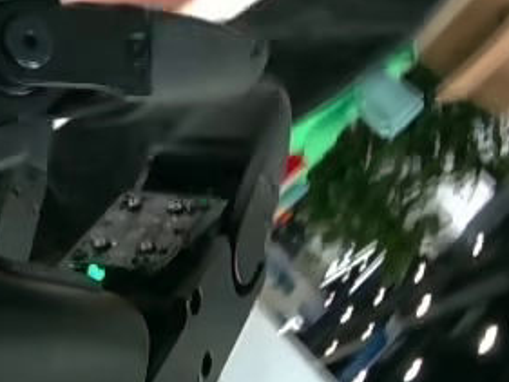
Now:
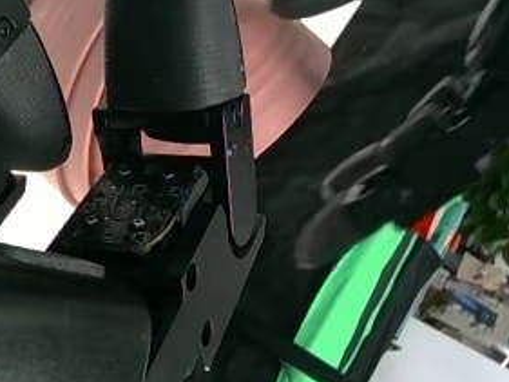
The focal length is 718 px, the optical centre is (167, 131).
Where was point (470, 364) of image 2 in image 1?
[255, 323]
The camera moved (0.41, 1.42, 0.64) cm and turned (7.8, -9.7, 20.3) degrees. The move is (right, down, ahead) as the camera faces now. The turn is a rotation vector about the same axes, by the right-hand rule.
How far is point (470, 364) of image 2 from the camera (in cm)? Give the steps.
Match in image 1: (255, 323)
Lens distortion: small
With the camera's turn undone = (255, 323) rotated by (-7.8, 9.7, -20.3) degrees = (473, 372)
Parallax in y = 372 - 364 = 8 px, too small to triangulate
Depth ≈ 185.9 cm
